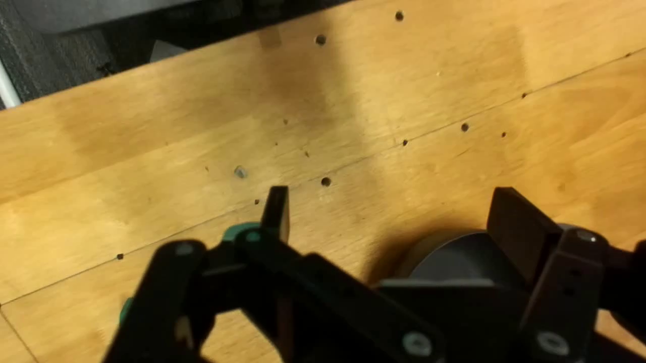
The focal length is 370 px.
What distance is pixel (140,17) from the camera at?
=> Its depth is about 366 mm.
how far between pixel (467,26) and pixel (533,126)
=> 142 mm
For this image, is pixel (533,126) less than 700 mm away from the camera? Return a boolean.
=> True
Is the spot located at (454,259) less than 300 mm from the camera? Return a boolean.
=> False
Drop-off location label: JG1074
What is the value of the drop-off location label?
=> The drop-off location label is JG1074.
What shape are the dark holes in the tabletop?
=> The holes are small and round.
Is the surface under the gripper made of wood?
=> Yes, it looks like wood.
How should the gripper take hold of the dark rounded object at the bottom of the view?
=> Grip it gently by its sides.
